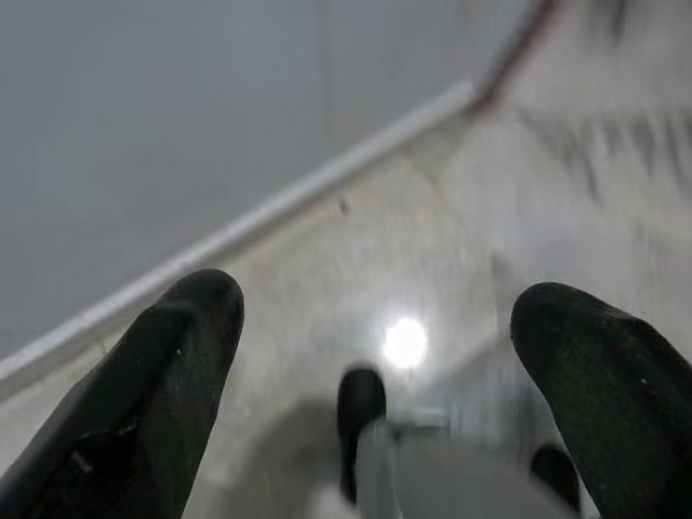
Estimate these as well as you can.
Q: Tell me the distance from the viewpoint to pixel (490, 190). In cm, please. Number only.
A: 72.6
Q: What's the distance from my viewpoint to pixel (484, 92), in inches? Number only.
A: 26.3
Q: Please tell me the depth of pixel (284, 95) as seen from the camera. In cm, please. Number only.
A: 40.0
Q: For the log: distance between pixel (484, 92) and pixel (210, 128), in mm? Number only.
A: 461
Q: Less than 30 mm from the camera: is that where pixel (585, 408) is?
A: Nope
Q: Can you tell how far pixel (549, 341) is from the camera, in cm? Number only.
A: 9.0
